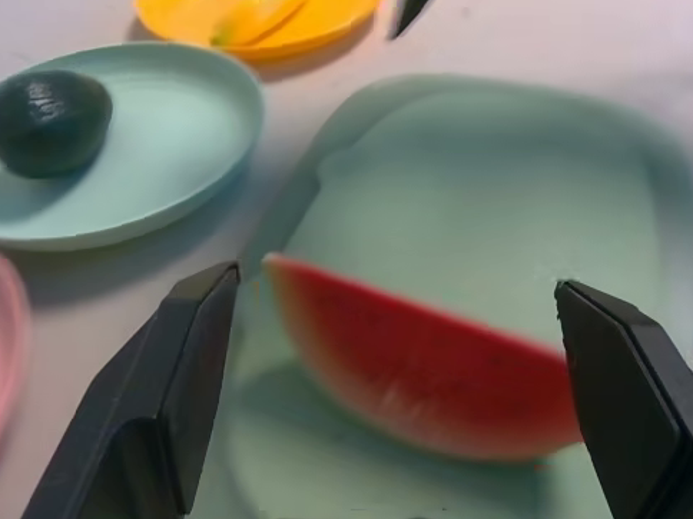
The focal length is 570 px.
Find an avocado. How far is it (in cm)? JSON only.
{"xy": [46, 119], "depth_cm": 30.0}
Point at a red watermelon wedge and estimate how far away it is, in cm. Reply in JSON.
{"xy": [454, 386], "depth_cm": 18.3}
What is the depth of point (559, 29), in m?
0.414
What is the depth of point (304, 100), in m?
0.379
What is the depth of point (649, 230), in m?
0.284
